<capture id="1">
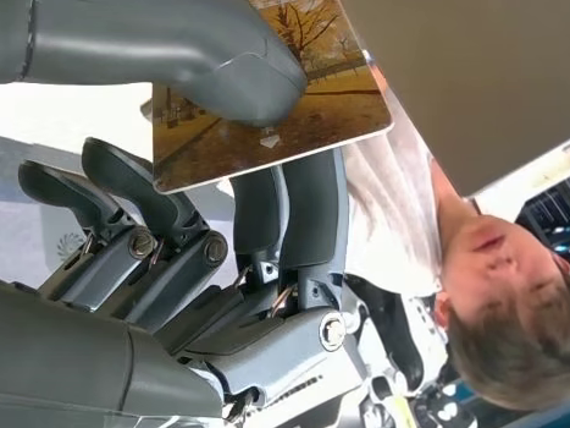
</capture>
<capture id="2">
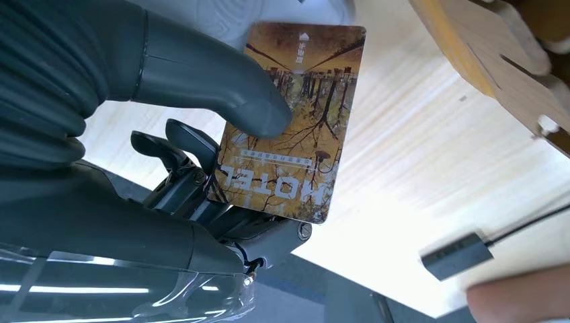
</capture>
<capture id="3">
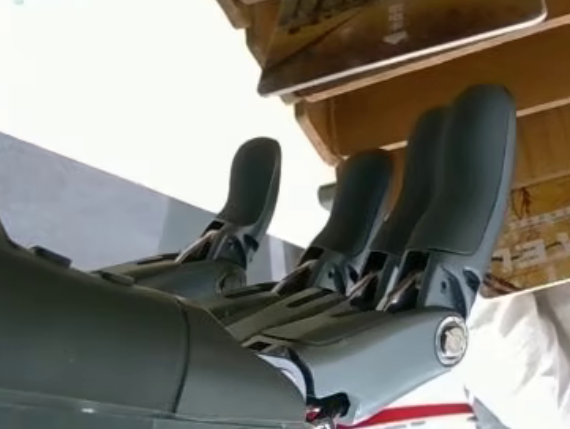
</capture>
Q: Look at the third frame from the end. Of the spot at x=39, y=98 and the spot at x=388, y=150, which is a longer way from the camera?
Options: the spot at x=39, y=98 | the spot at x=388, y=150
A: the spot at x=388, y=150
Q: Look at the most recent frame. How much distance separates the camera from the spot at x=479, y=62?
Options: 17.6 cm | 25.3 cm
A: 17.6 cm
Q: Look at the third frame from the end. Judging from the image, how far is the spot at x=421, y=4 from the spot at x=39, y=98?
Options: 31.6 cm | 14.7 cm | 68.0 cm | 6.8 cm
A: 31.6 cm
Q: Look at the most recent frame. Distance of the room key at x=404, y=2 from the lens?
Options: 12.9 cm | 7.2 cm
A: 12.9 cm
